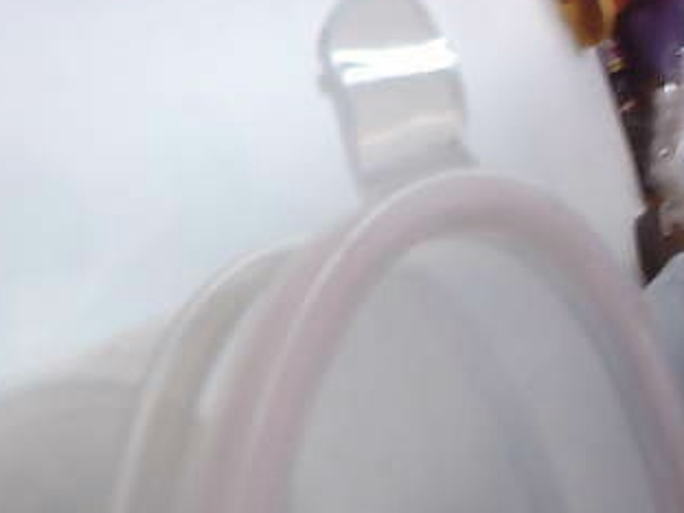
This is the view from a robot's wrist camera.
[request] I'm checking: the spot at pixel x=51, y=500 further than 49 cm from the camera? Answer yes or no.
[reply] no
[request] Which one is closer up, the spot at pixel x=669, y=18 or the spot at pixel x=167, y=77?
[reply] spot at pixel x=167, y=77
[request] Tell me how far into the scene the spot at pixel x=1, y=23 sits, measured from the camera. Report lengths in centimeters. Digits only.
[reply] 23.3
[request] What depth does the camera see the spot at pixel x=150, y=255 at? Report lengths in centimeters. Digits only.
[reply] 25.4
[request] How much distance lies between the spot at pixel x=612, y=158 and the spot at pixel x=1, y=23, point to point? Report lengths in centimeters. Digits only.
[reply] 54.9
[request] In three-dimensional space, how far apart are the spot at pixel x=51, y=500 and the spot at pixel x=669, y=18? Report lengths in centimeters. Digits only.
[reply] 70.0
